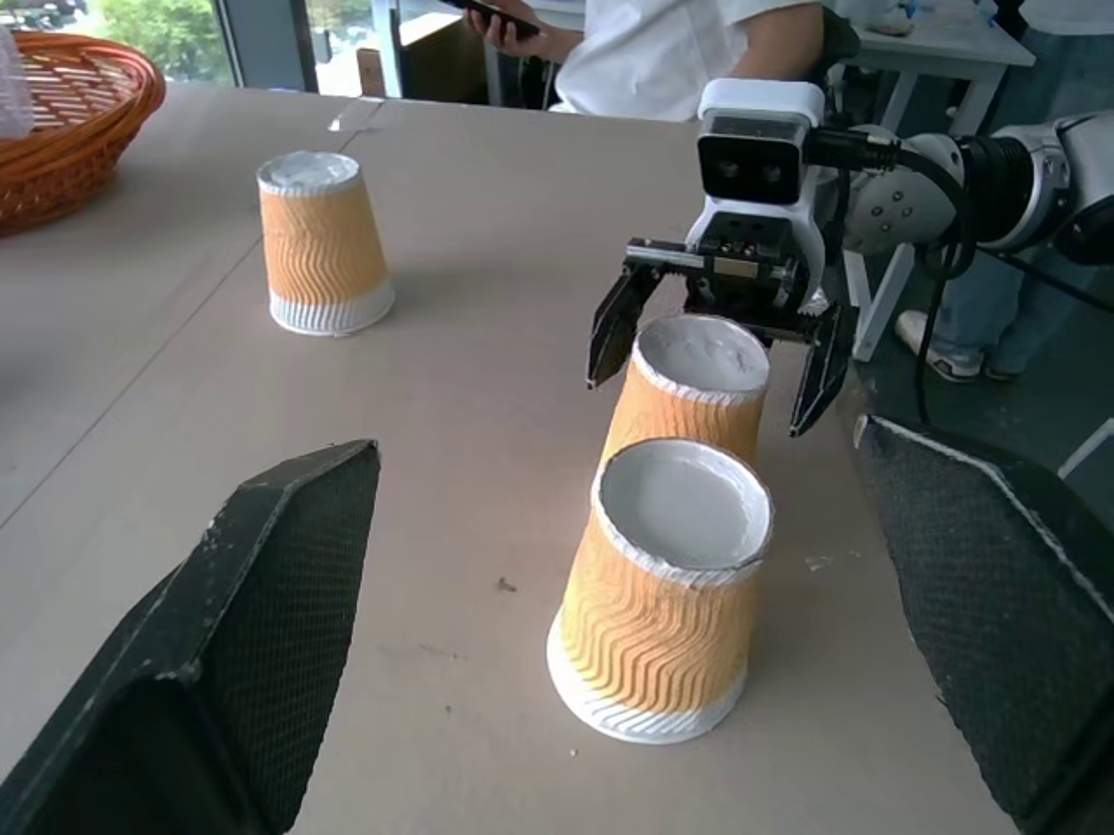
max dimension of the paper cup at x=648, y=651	103 mm
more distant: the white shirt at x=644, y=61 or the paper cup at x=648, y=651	the white shirt
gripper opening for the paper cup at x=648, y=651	57 mm
